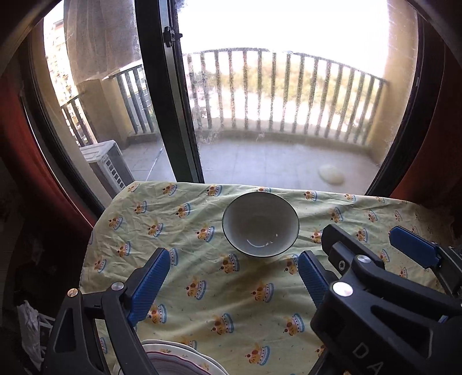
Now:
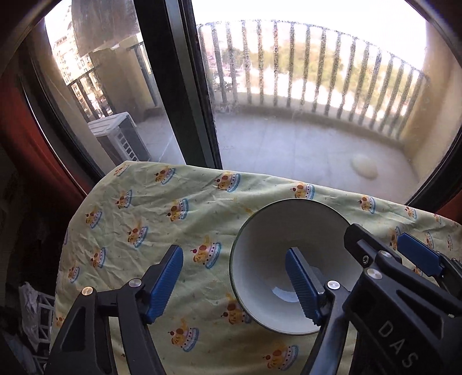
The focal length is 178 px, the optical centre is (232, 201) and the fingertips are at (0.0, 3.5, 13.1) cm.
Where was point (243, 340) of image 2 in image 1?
[236, 282]
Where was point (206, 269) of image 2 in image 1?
[206, 242]
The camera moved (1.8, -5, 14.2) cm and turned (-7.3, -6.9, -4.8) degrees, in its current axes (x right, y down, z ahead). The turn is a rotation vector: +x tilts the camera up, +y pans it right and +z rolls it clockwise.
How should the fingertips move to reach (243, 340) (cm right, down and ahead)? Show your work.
Match in image 1: (236, 282)
Lens distortion: too large to triangulate
Depth ≈ 15.4 cm
Right of the camera ≈ 1.2 cm
Down from the camera ≈ 15.5 cm
Offset = (right, down, depth) − fingertips = (1.2, 15.5, 15.4) − (0.0, 3.5, 13.1) = (1.2, 12.0, 2.3) cm
Would closing now pinch that exact spot? no
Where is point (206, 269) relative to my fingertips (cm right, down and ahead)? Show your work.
Match in image 1: (206, 242)
Lens distortion: small
With the camera's turn undone = (206, 242) rotated by (7.3, 6.9, 4.8) degrees = (226, 217)
Shift in y = 217 − 269 = -52 px
Pixels from centre = 217 − 201 = 16 px
Depth = (focal length × move down − pixels from centre × move ahead) / shift = (178 × (-5) − 16 × 14.2) / (-52) = (-890 − 227.2) / (-52) = -1117.2 / (-52) = 21.5 cm
Right of the camera ≈ -3.4 cm
Down from the camera ≈ 8.7 cm
Offset = (right, down, depth) − fingertips = (-3.4, 8.7, 21.5) − (0.0, 3.5, 13.1) = (-3.4, 5.2, 8.4) cm
Would closing now pinch that exact spot? no
